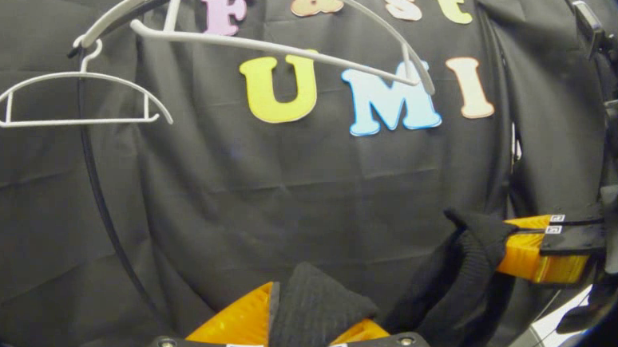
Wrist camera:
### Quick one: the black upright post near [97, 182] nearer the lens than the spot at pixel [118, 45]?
Yes

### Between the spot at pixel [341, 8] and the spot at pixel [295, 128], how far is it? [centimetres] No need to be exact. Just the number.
75

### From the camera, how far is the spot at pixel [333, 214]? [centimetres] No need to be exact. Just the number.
104

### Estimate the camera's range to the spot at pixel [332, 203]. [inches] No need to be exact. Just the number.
41

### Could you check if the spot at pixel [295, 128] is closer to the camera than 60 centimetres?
No

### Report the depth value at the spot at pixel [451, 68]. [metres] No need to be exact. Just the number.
0.96

